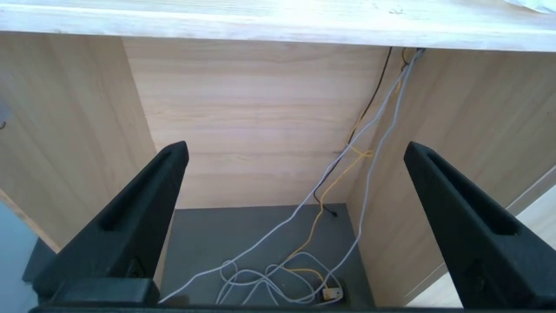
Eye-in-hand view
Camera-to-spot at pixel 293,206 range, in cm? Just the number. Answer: 118
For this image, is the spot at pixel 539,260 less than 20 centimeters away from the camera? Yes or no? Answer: yes
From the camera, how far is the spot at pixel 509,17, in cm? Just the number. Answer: 25
